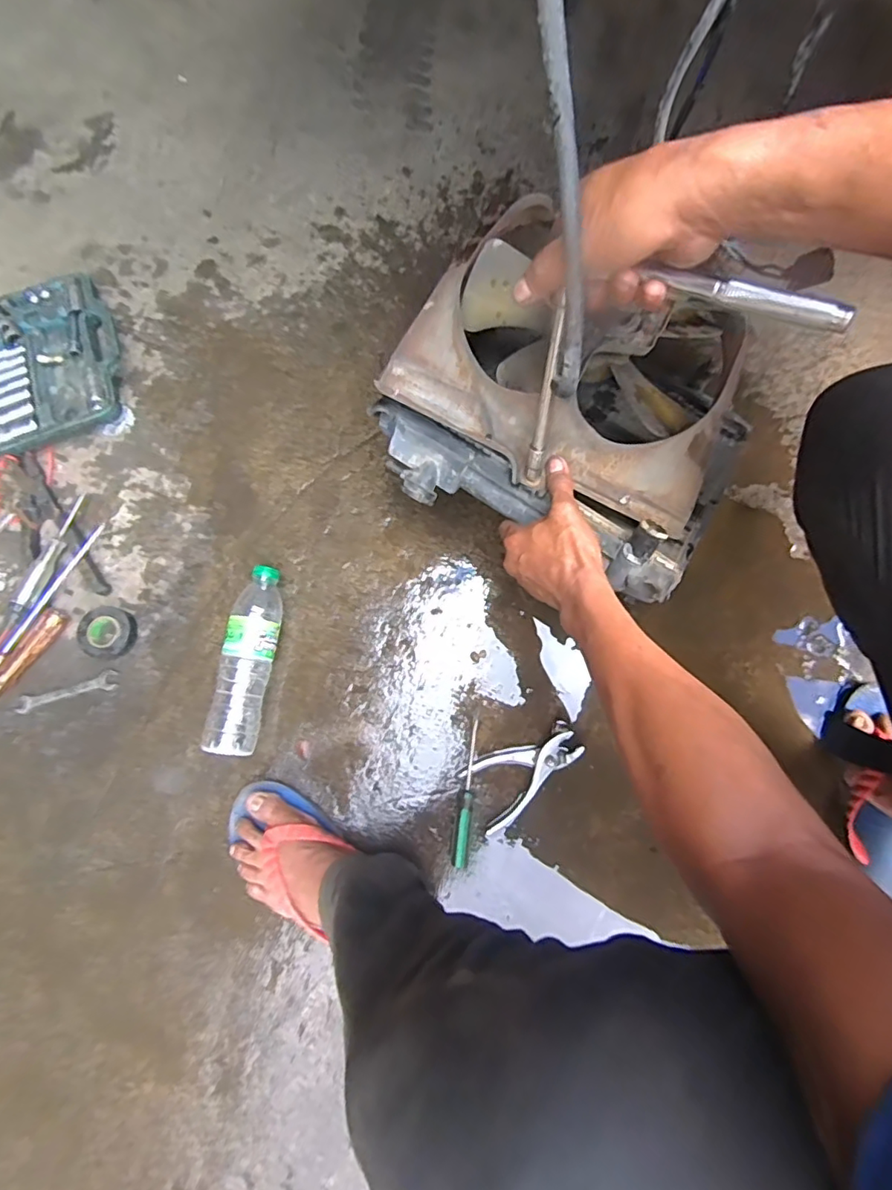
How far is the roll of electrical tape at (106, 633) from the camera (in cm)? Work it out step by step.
Opposite edges: (76, 633), (137, 633)
Physical size parallel to the image plane ≈ 7.7 cm
Size in pixels = 137 − 76 = 61 px
Focal length ≈ 550 px
Depth = focal length × physical size / size in pixels = 550 × 7.7 / 61 = 69.4 cm
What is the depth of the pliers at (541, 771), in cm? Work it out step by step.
Opposite edges: (485, 836), (579, 743)
Physical size parallel to the image plane ≈ 15.6 cm
Size in pixels = √((579 − 485)² + (836 − 743)²) = 132 px
Depth = focal length × physical size / size in pixels = 550 × 15.6 / 132 = 65.0 cm
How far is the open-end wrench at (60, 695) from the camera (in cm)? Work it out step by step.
Opposite edges: (14, 709), (118, 678)
Physical size parallel to the image plane ≈ 13.4 cm
Size in pixels = √((118 − 14)² + (709 − 678)²) = 109 px
Depth = focal length × physical size / size in pixels = 550 × 13.4 / 109 = 67.6 cm
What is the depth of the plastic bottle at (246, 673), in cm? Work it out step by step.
Opposite edges: (267, 565), (226, 756)
Physical size parallel to the image plane ≈ 23.4 cm
Size in pixels = √((267 − 226)² + (756 − 565)²) = 195 px
Depth = focal length × physical size / size in pixels = 550 × 23.4 / 195 = 66.0 cm
